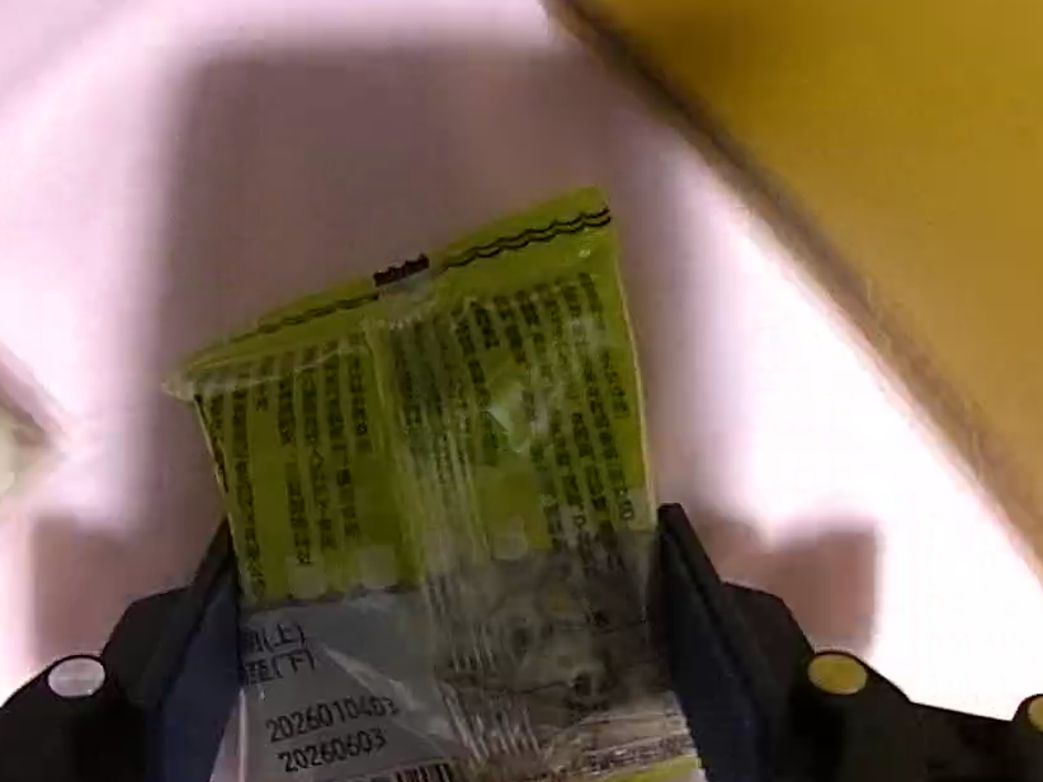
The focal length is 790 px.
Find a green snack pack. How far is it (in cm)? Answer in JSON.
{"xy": [429, 434], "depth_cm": 10.0}
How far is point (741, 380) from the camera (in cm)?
13.0
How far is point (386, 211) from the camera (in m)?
0.141
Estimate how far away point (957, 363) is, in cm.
12.5
